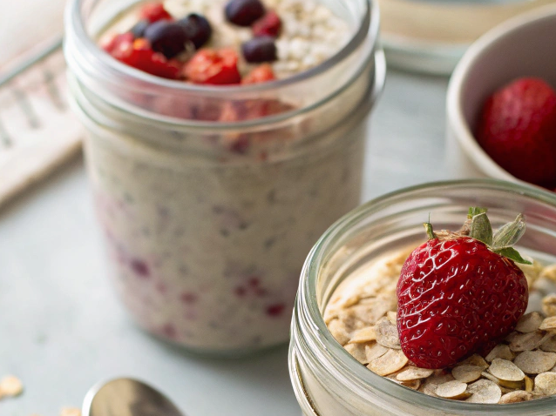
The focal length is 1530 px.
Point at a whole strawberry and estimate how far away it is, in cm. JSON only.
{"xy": [460, 291], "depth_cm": 32.3}
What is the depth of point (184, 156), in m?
0.396
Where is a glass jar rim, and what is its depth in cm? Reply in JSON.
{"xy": [471, 408], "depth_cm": 30.8}
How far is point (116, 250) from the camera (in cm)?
43.2
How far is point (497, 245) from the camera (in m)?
0.333
